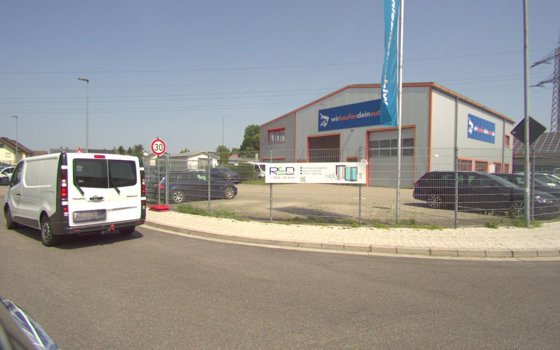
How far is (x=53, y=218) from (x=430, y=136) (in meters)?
22.4

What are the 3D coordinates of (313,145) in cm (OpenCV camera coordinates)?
(380, -321, 3460)

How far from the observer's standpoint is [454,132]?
25.1 m

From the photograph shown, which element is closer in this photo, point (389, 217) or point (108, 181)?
point (108, 181)

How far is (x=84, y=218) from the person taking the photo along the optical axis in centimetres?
574

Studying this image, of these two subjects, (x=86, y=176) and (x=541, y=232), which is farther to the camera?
(x=541, y=232)

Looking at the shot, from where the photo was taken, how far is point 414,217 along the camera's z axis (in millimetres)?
9951

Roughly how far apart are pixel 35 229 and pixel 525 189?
12606 mm

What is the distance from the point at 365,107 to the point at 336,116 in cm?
303

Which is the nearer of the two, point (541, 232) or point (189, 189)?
point (541, 232)

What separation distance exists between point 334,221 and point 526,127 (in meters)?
5.62

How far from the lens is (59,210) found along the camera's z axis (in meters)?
5.88

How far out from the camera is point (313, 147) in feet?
114

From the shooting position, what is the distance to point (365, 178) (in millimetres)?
8093

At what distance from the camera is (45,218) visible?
6288 mm

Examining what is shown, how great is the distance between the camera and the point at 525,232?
751 cm

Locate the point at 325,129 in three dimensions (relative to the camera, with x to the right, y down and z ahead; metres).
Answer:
(4.35, -4.20, 29.32)

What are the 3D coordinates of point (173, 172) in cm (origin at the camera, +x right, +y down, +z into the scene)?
(-402, -8, 1152)

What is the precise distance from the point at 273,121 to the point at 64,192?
98.8 feet

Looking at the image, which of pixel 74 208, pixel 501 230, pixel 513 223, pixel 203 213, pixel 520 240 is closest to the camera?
pixel 74 208

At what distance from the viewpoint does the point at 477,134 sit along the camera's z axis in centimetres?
2858

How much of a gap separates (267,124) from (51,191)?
100ft

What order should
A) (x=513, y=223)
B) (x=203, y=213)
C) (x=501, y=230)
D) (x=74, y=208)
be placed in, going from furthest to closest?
(x=203, y=213) → (x=513, y=223) → (x=501, y=230) → (x=74, y=208)
